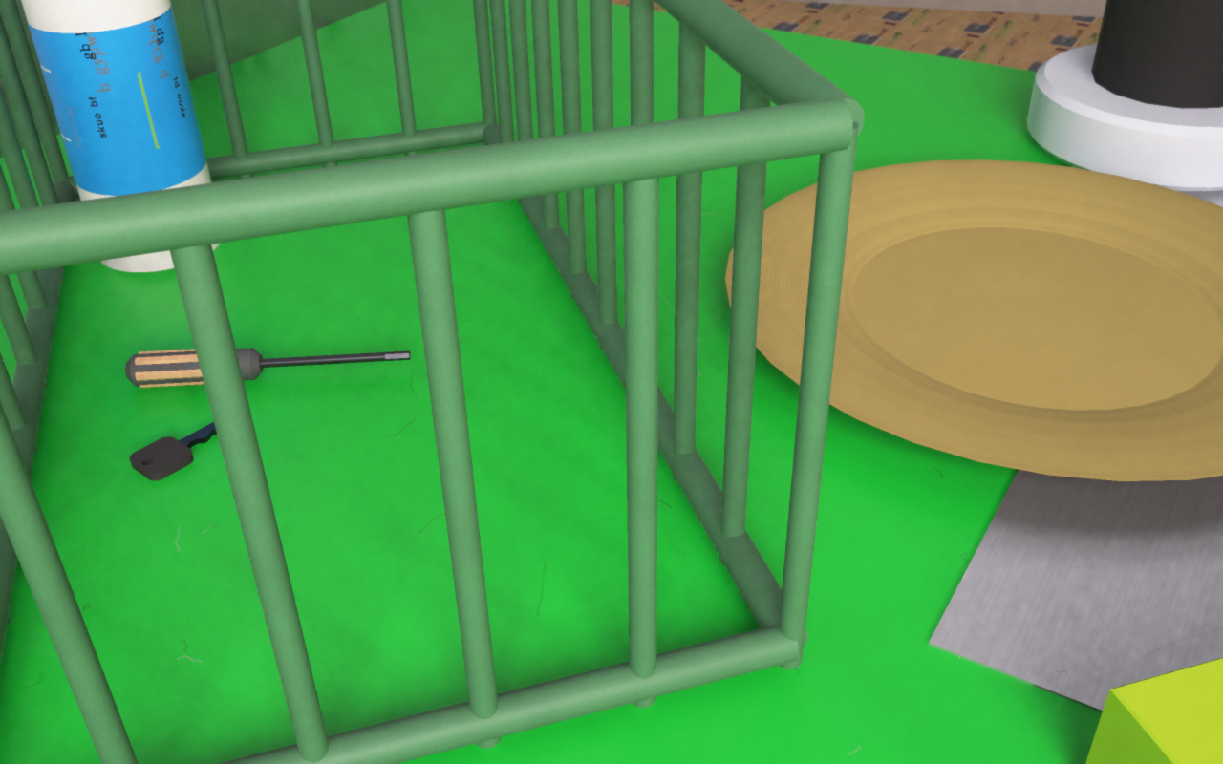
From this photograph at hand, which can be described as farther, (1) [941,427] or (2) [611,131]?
(1) [941,427]

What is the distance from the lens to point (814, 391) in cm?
29.4

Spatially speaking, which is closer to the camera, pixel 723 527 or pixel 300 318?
pixel 723 527

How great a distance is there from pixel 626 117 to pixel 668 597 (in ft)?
1.33

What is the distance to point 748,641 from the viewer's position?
342mm

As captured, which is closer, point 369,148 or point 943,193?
point 943,193

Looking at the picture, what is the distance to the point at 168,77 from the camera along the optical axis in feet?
1.73

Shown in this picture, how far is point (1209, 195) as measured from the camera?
0.61m

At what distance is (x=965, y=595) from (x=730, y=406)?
3.93 inches

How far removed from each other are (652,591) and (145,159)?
0.35 m

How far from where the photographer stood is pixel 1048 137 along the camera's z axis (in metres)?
0.65

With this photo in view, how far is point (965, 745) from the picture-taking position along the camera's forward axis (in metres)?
0.33

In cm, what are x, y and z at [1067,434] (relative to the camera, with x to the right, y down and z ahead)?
(16.4, 1.9, 42.4)

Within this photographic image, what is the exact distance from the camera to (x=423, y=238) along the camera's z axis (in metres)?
0.24

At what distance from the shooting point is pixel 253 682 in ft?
1.15

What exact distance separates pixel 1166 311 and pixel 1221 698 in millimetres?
258

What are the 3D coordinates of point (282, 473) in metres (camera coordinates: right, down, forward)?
(-0.121, 0.034, 0.432)
